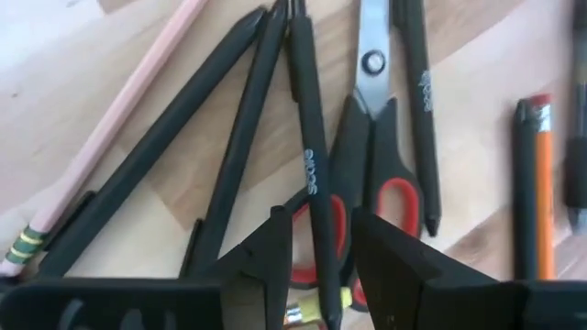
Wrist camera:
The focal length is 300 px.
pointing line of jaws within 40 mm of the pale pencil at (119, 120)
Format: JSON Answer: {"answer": false}
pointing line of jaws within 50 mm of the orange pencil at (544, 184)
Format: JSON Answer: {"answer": false}
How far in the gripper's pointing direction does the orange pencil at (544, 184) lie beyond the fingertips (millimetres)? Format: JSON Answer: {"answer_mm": 49}
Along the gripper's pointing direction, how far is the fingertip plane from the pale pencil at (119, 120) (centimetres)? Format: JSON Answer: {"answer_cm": 2.2}
